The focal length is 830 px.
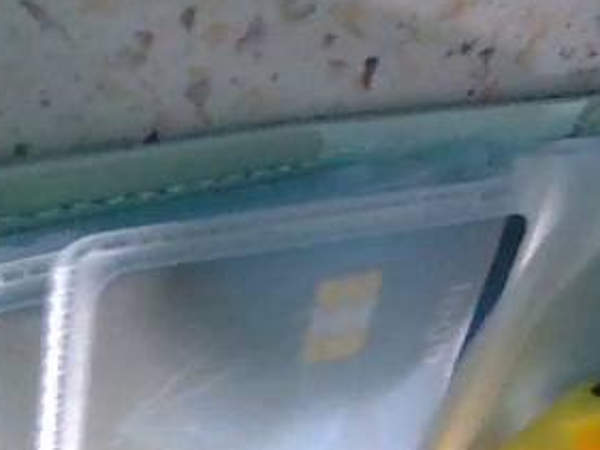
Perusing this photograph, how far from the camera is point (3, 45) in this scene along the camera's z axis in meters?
0.066

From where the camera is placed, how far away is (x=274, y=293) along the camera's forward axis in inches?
3.66

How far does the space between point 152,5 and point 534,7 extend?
0.050 metres

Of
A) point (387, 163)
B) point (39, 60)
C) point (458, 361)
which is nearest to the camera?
point (39, 60)

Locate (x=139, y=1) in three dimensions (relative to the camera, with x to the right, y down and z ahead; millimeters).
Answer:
(-13, -18, 70)

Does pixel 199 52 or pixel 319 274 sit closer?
pixel 199 52

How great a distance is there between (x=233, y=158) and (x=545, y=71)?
0.047 meters

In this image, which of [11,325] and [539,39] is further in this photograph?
[539,39]

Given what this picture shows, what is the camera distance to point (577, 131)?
0.363ft

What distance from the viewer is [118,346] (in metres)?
0.084

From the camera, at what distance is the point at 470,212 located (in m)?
0.106

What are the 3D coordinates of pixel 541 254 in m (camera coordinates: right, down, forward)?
(0.035, 0.004, 0.120)

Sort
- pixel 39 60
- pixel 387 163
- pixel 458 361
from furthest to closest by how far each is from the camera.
pixel 458 361
pixel 387 163
pixel 39 60

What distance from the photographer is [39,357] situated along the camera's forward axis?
0.079 m

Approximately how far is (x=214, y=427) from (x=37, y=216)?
38 mm

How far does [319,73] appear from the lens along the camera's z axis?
8.5 cm

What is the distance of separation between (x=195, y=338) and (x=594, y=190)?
0.212 ft

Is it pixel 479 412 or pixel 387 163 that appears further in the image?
pixel 479 412

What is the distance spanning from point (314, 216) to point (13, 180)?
0.033m

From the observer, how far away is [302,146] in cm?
8.5

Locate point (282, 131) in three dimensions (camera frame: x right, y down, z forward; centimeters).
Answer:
(-0.2, -0.9, 8.3)

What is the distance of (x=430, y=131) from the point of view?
0.312 feet
